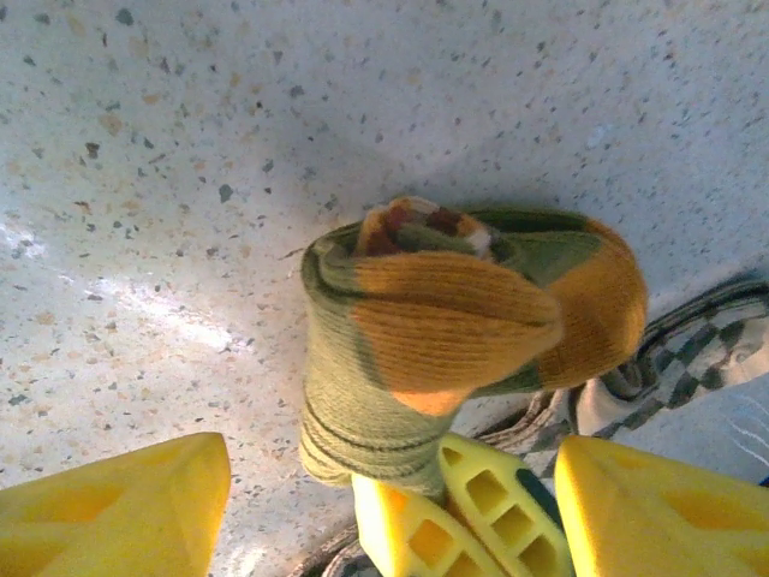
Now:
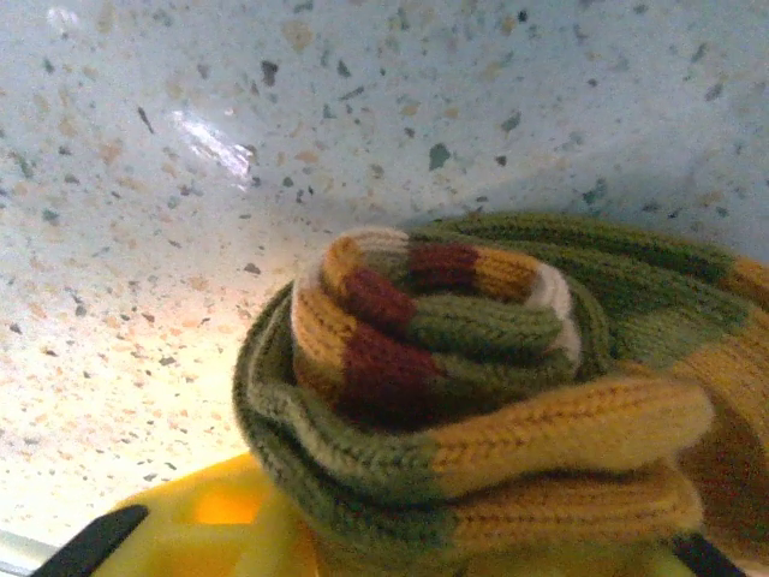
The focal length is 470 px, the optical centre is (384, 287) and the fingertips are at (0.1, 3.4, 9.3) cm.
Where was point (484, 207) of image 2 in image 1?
[265, 222]
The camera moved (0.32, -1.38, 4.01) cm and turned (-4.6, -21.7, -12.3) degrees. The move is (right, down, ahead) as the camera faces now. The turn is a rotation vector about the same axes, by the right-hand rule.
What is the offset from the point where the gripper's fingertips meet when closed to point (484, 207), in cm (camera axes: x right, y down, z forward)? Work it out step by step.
Same point in image 1: (265, 222)
Lens distortion: small
Corrected for the turn = (265, 222) rotated by (4.6, 21.7, 12.3) degrees = (465, 180)
Shift in y = 180 - 207 = -27 px
Pixels from centre = 180 - 287 = -107 px
Depth = (focal length * move down - pixels from centre * move ahead) / shift = (470 * (-1.38) - (-107) * 4.01) / (-27) = (-648.6 - (-429.07)) / (-27) = -219.53 / (-27) = 8.1 cm
Right of the camera = (x - centre x) * depth / focal length = (484 - 384) * 8.1 / 470 = 1.7 cm
Down from the camera = (y - centre y) * depth / focal length = (207 - 287) * 8.1 / 470 = -1.4 cm
From the fingertips = (right, down, depth) - fingertips = (1.7, -1.4, 8.1) - (0.1, 3.4, 9.3) = (1.6, -4.8, -1.2) cm
Is that point where the fingertips would close? no
